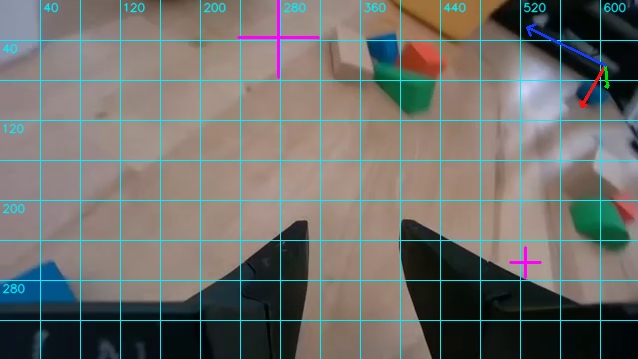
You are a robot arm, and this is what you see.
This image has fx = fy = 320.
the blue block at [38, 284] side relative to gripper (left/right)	Left
